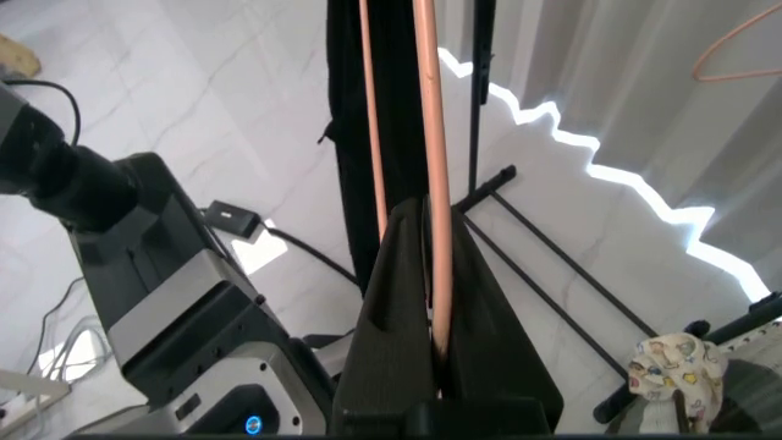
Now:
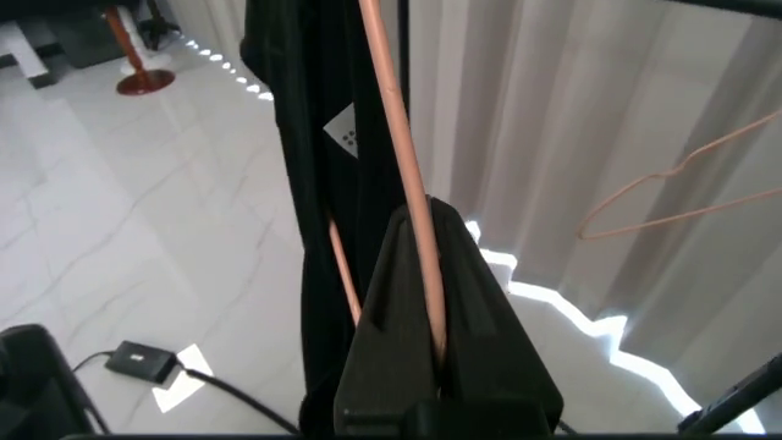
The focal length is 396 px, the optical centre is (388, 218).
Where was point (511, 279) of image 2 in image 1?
[591, 161]
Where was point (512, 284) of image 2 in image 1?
[592, 166]
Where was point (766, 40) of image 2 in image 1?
out of view
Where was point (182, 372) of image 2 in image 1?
[265, 230]
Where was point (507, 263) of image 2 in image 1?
[589, 145]
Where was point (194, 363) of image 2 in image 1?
[274, 224]
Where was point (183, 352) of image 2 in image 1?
[264, 214]
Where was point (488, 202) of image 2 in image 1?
[575, 75]
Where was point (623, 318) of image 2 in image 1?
[710, 209]
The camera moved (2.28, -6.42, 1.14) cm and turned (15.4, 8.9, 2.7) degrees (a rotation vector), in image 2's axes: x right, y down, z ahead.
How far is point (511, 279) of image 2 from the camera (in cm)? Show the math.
Same point in image 1: (591, 161)
Lens distortion: small
With the camera's turn undone = (591, 161) rotated by (-15.4, -8.9, -2.7) degrees = (517, 261)
Disparity in y = 261 − 279 = -18 px
Pixels from centre = 261 − 218 = 43 px
Depth = (focal length × move down − pixels from centre × move ahead) ÷ disparity = (396 × (-6.42) − 43 × 1.14) ÷ (-18) = (-2542.32 − 49.02) ÷ (-18) = -2591.34 ÷ (-18) = 144.0 cm
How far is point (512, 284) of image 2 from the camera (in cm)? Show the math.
Same point in image 1: (592, 166)
Lens distortion: small
With the camera's turn undone = (592, 166) rotated by (-15.4, -8.9, -2.7) degrees = (519, 266)
Disparity in y = 266 − 284 = -18 px
Pixels from centre = 266 − 218 = 48 px
Depth = (focal length × move down − pixels from centre × move ahead) ÷ disparity = (396 × (-6.42) − 48 × 1.14) ÷ (-18) = (-2542.32 − 54.72) ÷ (-18) = -2597.04 ÷ (-18) = 144.3 cm
